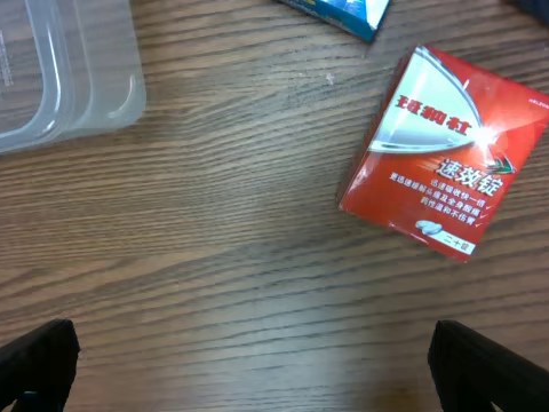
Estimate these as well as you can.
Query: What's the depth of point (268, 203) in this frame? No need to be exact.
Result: 0.23 m
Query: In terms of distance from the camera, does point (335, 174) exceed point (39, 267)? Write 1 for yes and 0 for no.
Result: 0
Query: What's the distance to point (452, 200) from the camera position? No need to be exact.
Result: 0.19 m
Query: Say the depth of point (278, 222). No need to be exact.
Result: 0.23 m
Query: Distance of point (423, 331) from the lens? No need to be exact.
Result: 0.24 m
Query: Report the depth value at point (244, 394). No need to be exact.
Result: 0.26 m
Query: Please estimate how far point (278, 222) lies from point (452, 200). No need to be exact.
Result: 0.10 m
